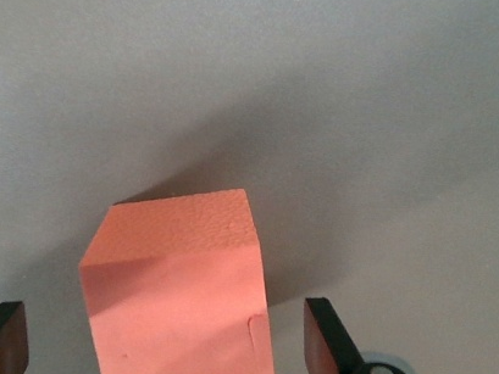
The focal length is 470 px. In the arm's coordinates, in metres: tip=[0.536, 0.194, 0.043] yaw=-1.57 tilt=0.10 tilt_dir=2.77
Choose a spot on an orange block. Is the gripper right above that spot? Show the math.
Orange block: at (172, 267)
Spot straight below the gripper: (167, 306)
Gap right in the image ≈ 0.003 m
Gap up in the image ≈ 0.022 m
Image right, in the arm's axes = (cos(yaw), sin(yaw)) = (cos(-1.57), sin(-1.57)) = (0.001, -1.000)
Image up, in the arm's axes = (-sin(yaw), cos(yaw)) = (1.000, 0.001)
Move = gap right * image right + gap up * image up = 0.003 * (0.001, -1.000) + 0.022 * (1.000, 0.001) = (0.022, -0.003) m
Goal = tip + move = (0.536, 0.194) + (0.022, -0.003) = (0.558, 0.191) m
Length of the move = sqrt(0.022^2 + (-0.003)^2) = 0.022 m
Lined up (within 0.02 m)? 0.022 >= 0.02, so no
